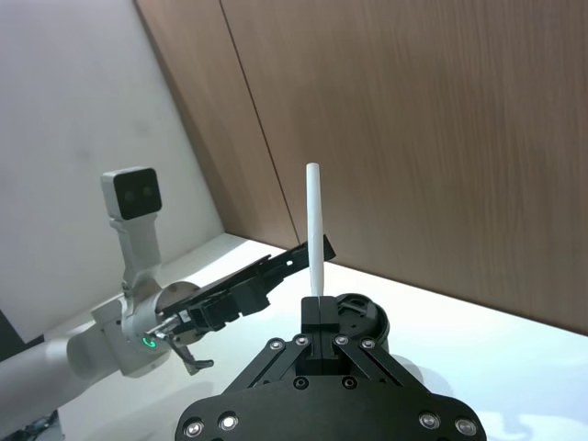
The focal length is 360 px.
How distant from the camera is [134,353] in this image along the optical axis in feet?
1.214

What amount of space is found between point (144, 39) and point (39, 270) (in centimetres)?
59.4

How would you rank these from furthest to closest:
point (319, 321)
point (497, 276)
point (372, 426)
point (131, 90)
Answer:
point (131, 90) → point (497, 276) → point (319, 321) → point (372, 426)

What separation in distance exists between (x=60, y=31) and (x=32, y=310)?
61.2 centimetres

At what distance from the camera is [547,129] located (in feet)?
1.106

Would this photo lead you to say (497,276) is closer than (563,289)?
No

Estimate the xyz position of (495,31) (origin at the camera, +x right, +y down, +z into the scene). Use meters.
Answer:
(0.185, -0.175, 0.331)

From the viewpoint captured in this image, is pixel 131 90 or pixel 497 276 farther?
pixel 131 90

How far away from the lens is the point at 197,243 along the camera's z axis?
3.361ft

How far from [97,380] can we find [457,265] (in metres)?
0.460

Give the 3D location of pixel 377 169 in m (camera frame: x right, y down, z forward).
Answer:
(0.118, -0.074, 0.522)

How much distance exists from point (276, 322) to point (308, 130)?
321 millimetres

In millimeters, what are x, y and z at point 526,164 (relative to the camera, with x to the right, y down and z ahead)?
(236, -57, 366)

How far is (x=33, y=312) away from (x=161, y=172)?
43.2 cm

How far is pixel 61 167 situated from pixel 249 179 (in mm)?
419

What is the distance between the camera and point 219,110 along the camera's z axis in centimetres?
78.4

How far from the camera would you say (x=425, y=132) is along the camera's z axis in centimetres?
43.5

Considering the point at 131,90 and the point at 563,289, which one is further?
the point at 131,90

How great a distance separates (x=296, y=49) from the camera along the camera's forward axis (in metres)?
0.535

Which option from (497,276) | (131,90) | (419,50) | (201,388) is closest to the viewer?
(419,50)

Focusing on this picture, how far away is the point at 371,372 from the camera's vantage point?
0.136 meters

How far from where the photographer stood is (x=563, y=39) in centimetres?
29.8

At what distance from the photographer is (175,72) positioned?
0.851m
